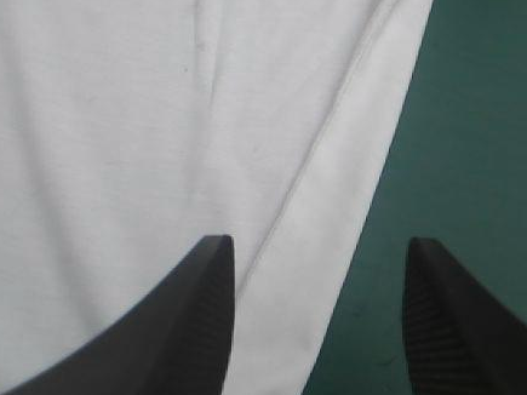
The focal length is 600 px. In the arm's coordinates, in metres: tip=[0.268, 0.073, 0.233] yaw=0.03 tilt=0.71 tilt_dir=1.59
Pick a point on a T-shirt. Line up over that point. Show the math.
T-shirt: at (172, 44)
Going straight down, the gripper lands at: (309, 311)
Gap right in the image: about -0.071 m
Gap up in the image: about 0.128 m
Image right, in the arm's axes = (cos(yaw), sin(yaw)) = (cos(0.03), sin(0.03)) = (1.000, 0.030)
Image up, in the arm's axes = (-sin(yaw), cos(yaw)) = (-0.030, 1.000)
Move = gap right * image right + gap up * image up = -0.071 * (1.000, 0.030) + 0.128 * (-0.030, 1.000) = (-0.075, 0.126) m
New position = tip + move = (0.268, 0.073) + (-0.075, 0.126) = (0.193, 0.199) m
Distance to move = sqrt((-0.075)^2 + 0.126^2) = 0.147 m
Lined up already (within 0.02 m)? 0.147 >= 0.02, so no
